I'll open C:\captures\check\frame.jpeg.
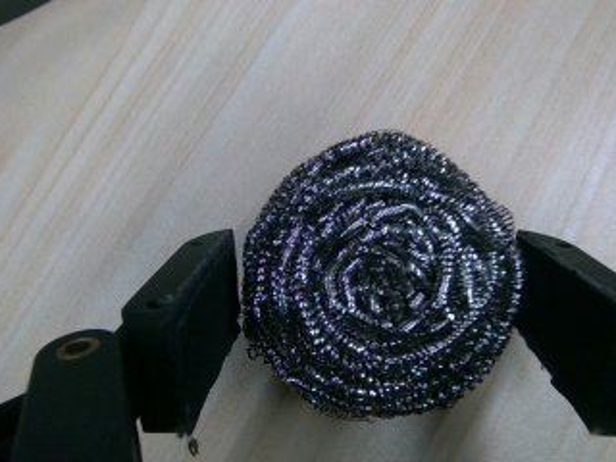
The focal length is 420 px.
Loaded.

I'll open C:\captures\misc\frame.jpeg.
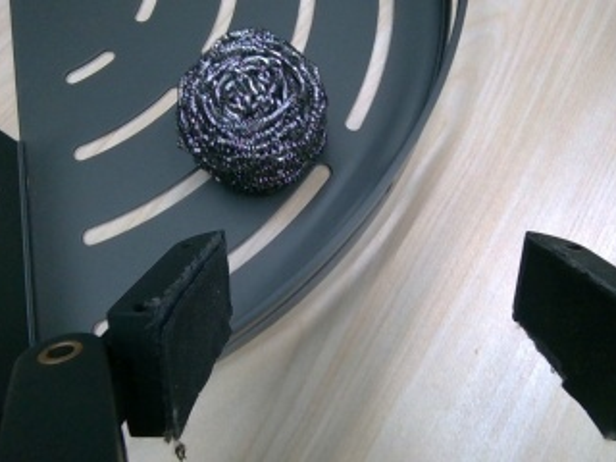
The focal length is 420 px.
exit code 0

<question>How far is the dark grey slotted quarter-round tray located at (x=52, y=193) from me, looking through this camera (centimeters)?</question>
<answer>Maybe 19.2 cm.</answer>
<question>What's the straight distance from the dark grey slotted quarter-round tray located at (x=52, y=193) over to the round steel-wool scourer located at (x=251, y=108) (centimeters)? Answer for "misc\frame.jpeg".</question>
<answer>10.5 cm or so.</answer>
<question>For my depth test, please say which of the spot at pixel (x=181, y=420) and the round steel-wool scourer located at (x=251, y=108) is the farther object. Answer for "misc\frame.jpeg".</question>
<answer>The round steel-wool scourer located at (x=251, y=108) sits farther back.</answer>
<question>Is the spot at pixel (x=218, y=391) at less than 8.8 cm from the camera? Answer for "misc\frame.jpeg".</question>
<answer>No</answer>
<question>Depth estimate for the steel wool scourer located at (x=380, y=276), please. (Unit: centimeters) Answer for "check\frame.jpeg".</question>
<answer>About 7.7 cm.</answer>
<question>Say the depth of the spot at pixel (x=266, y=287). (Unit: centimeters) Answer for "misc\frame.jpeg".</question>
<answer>The spot at pixel (x=266, y=287) sits about 17.3 cm away.</answer>
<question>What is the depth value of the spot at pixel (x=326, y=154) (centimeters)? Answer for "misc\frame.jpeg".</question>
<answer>Estimated at 18.9 cm.</answer>
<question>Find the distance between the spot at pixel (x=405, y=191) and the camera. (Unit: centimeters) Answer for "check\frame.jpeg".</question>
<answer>Close to 7.9 cm.</answer>
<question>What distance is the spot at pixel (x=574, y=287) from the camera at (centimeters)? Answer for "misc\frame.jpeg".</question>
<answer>7.6 cm or so.</answer>
